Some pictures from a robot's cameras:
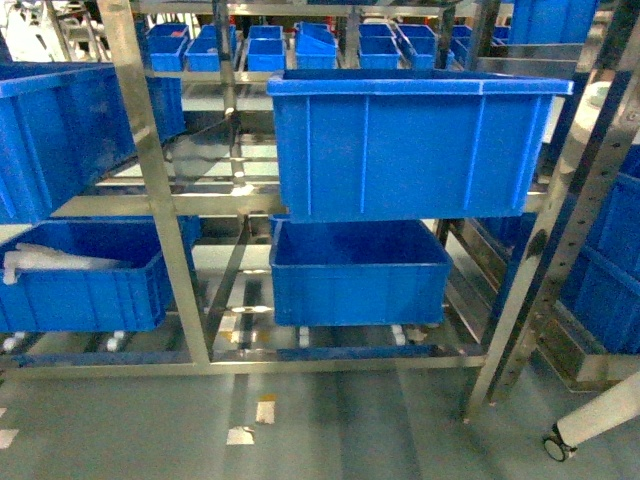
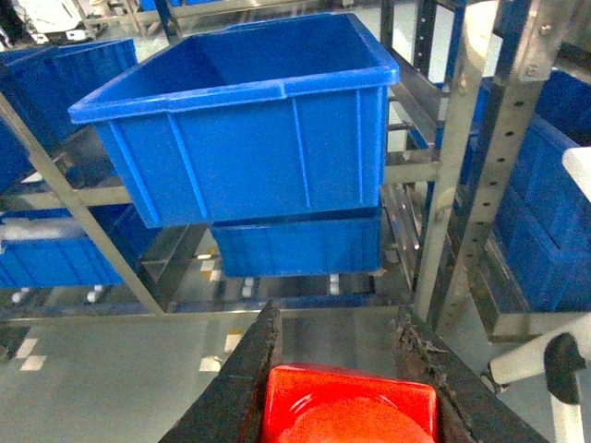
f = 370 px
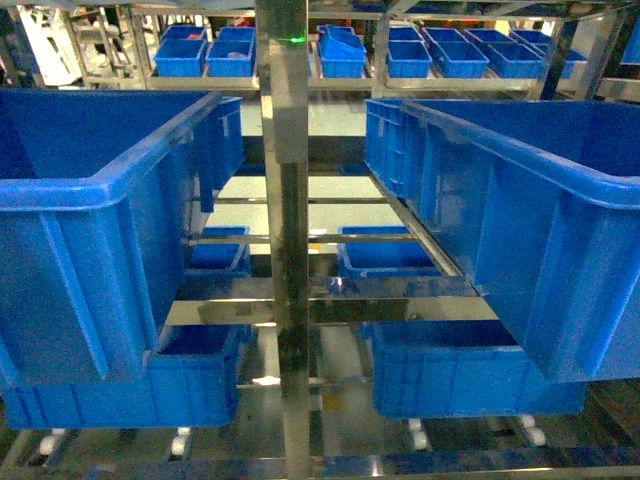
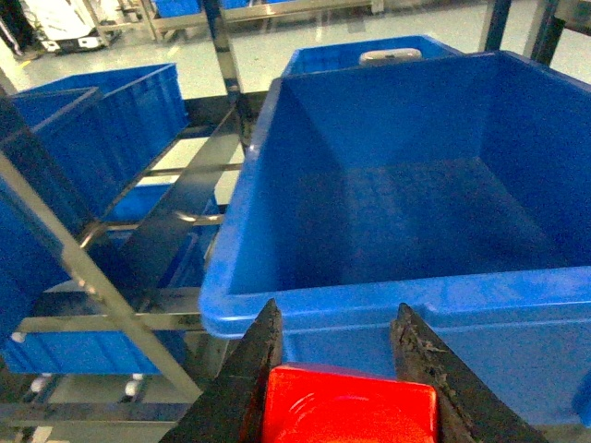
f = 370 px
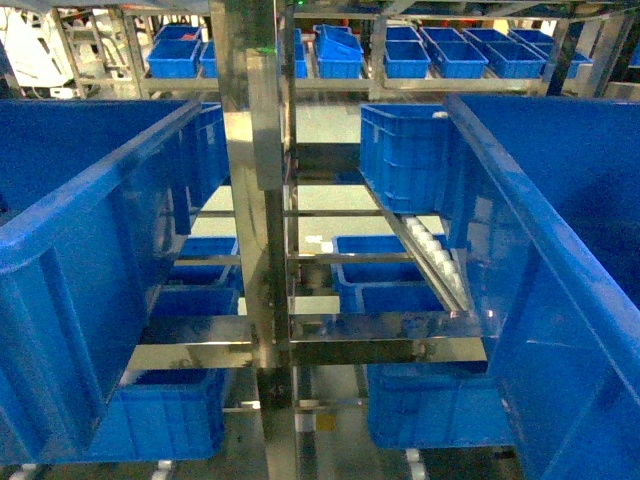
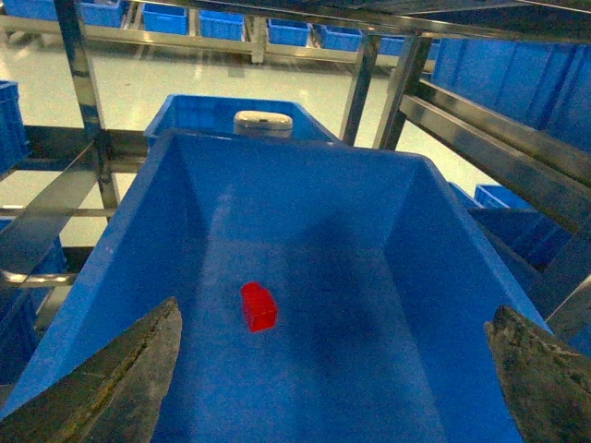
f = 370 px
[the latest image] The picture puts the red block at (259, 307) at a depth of eighteen inches.
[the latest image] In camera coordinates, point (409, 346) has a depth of nineteen inches.
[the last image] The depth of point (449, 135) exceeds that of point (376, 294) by nine inches.
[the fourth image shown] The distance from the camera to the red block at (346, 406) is three inches.
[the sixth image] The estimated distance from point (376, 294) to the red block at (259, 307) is seven inches.
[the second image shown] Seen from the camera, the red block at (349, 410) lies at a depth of three inches.
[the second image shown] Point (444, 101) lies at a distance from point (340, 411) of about twenty-three inches.
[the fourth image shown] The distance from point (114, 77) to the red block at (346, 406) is forty-seven inches.
